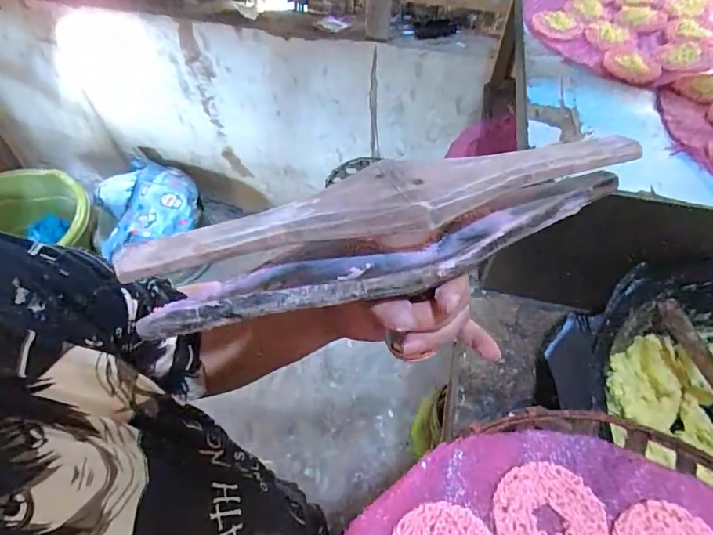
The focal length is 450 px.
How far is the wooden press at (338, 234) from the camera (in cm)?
22.6
